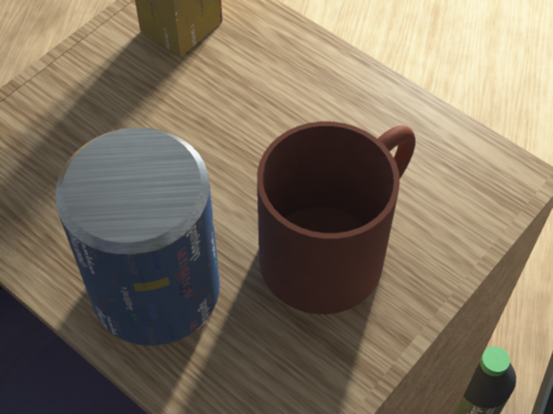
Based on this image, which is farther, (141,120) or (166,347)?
(141,120)

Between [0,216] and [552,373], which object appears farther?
[552,373]

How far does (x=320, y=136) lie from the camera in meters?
0.495

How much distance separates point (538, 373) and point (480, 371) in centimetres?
18.3

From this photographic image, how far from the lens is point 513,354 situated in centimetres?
116.8

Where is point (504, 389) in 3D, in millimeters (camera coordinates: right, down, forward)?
(253, 203, 1013)

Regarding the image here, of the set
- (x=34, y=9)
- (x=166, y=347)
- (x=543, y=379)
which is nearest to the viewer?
(x=166, y=347)

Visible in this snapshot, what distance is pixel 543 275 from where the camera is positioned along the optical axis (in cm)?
123.1

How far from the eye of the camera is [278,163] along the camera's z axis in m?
0.497

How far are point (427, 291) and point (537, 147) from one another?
0.884 meters

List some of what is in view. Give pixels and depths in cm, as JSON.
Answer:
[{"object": "can", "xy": [142, 233], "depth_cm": 42.0}, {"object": "mug", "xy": [328, 198], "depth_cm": 54.6}]

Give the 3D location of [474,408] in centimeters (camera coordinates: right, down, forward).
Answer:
(22.6, 23.0, 103.9)

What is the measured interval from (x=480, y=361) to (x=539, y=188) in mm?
475

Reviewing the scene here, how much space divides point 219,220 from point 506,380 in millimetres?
573

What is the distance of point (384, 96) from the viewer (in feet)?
1.994

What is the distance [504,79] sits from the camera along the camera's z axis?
4.656 ft

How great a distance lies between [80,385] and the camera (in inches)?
25.52

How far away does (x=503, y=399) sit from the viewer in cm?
101.8
